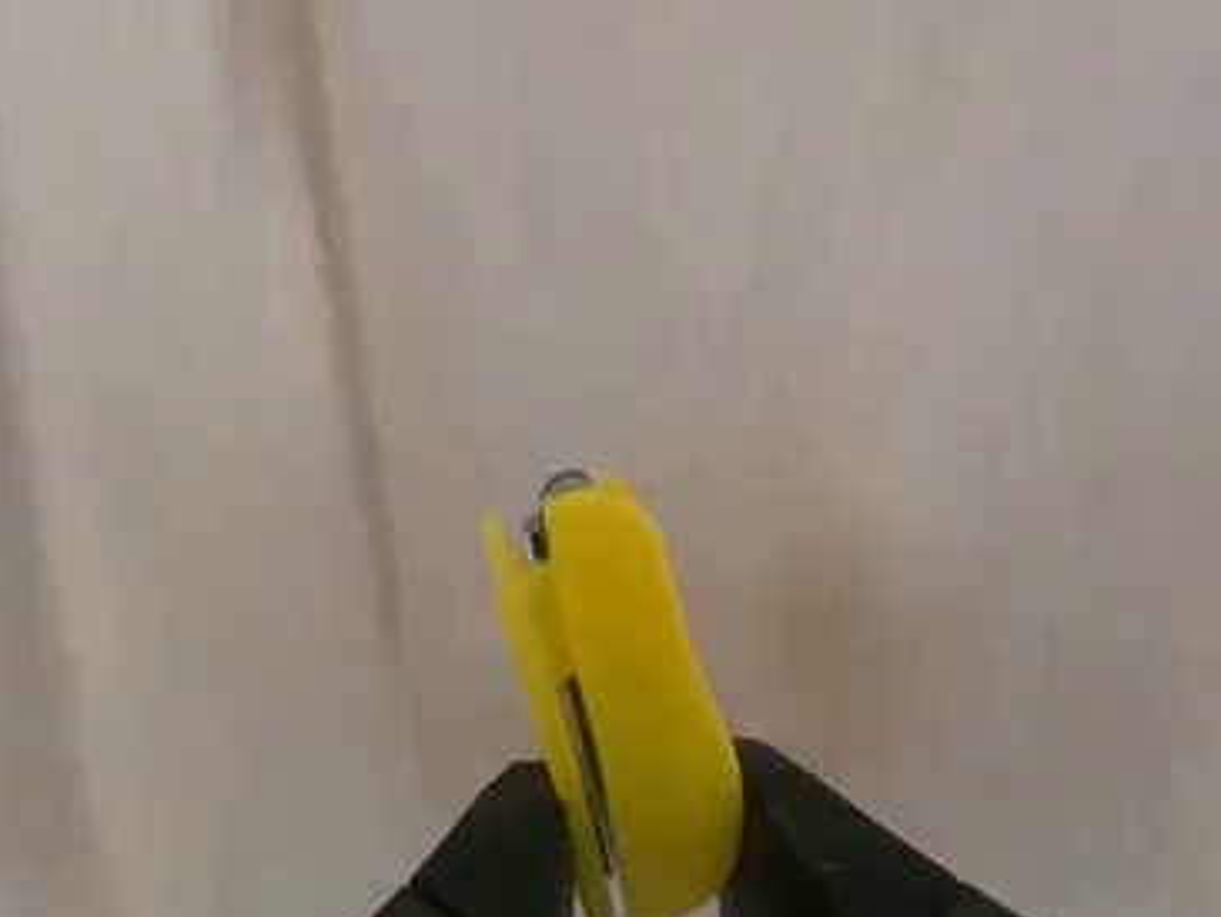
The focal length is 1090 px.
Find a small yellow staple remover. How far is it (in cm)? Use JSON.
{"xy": [610, 697], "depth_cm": 9.1}
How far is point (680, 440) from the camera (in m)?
0.130
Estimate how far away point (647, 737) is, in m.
0.092
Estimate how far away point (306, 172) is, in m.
0.134
